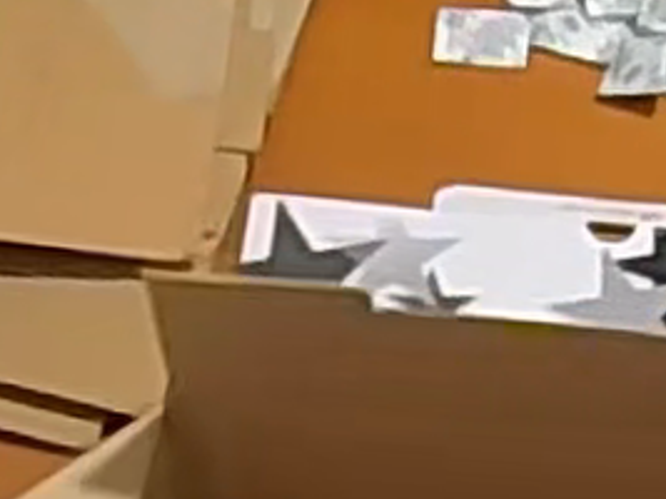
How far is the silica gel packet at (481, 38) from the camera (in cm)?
75.1
